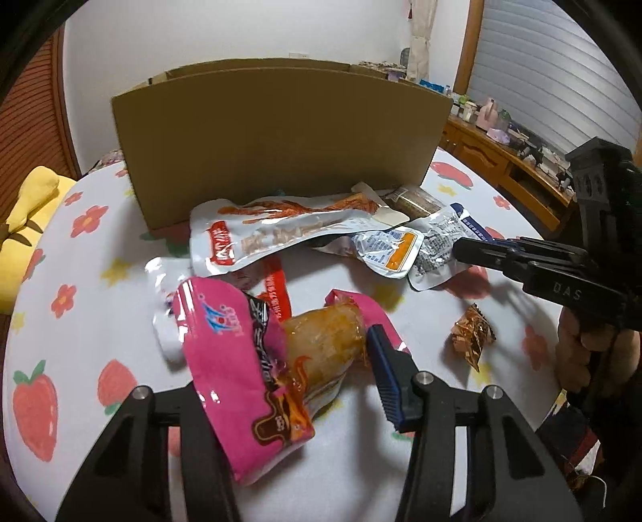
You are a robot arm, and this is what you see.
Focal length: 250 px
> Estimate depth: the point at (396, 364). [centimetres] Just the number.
8.6
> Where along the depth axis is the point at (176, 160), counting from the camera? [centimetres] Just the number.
14.5
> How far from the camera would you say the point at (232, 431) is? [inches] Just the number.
2.2
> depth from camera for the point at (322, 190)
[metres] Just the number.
0.228
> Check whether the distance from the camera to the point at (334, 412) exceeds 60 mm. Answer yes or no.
Yes
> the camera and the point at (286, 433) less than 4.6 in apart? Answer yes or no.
Yes
